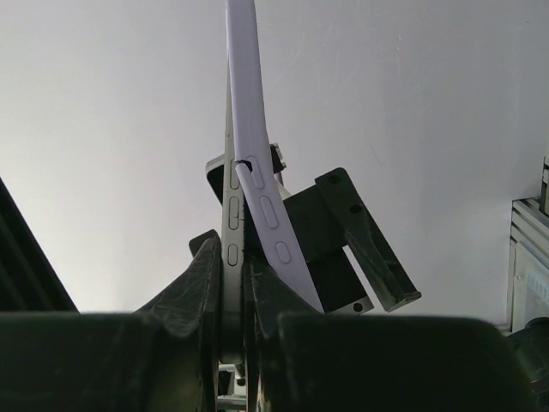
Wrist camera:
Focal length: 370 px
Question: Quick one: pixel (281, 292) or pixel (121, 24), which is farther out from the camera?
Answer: pixel (121, 24)

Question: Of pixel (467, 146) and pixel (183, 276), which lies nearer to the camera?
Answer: pixel (183, 276)

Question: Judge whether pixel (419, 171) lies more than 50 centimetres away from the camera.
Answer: yes

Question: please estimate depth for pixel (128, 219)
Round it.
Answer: 72 centimetres

